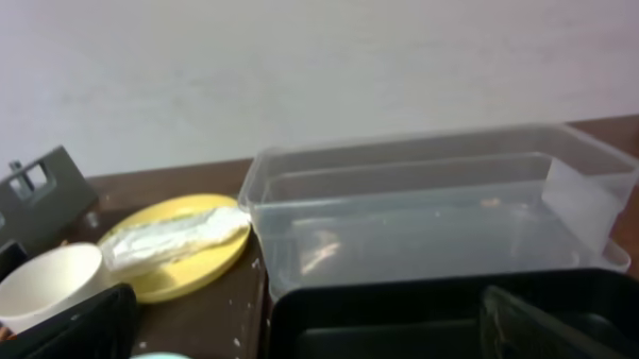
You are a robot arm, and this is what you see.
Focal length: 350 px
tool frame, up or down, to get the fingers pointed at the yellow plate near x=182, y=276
Down

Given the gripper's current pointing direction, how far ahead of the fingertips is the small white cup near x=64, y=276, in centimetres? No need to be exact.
Roughly 16 cm

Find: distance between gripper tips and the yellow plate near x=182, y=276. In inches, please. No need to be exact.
Roughly 12 in

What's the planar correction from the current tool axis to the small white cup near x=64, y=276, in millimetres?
Left 201 mm; down 114 mm

